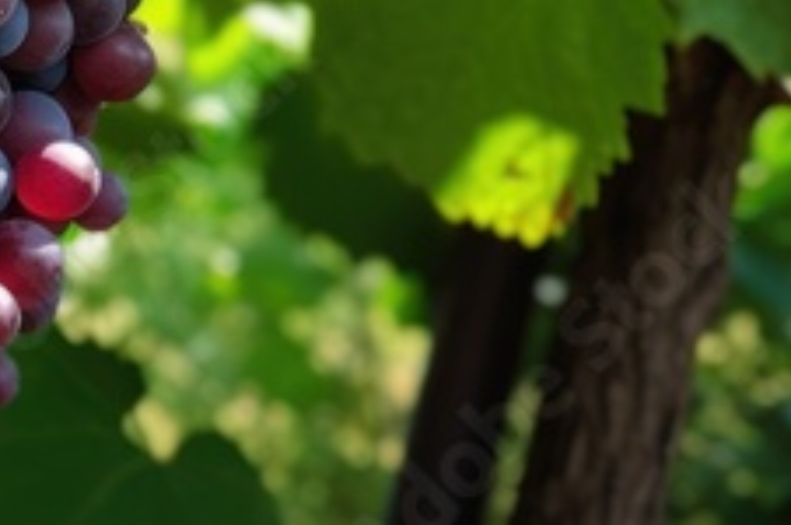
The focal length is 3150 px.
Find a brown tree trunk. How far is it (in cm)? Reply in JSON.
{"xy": [642, 302], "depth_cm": 85.1}
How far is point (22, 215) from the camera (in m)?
0.598
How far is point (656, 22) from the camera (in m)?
0.811
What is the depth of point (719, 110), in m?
0.855
